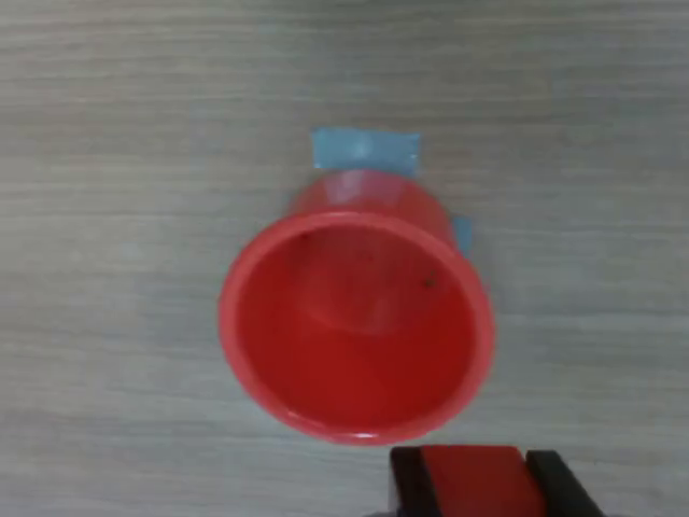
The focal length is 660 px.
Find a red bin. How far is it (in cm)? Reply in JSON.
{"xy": [355, 315], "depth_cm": 30.0}
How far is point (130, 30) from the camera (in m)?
0.26
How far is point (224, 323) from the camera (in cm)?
23.1
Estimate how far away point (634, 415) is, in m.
0.31
